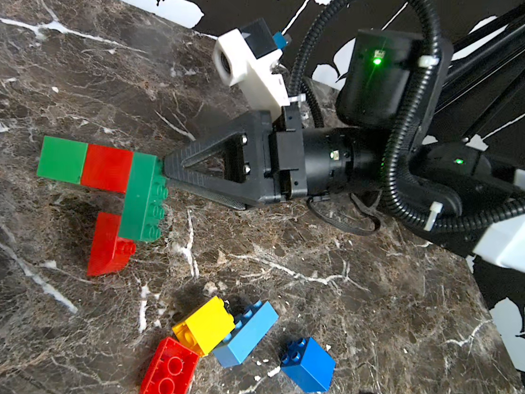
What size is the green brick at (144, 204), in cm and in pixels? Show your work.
Physical span ≈ 6.1 cm
Edges: (138, 240), (153, 155)
Span in the image = √((153 - 138)² + (240 - 155)²) = 86 px
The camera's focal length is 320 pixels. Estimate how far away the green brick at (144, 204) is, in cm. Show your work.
Distance from the camera = focal length · physical span / span in the image = 320 · 6.1 / 86 = 22.7 cm
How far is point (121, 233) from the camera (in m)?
0.23
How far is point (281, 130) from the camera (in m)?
0.24
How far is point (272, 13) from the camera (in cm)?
51.9
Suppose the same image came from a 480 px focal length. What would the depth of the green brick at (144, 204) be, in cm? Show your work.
Distance from the camera = focal length · physical span / span in the image = 480 · 6.1 / 86 = 34.0 cm
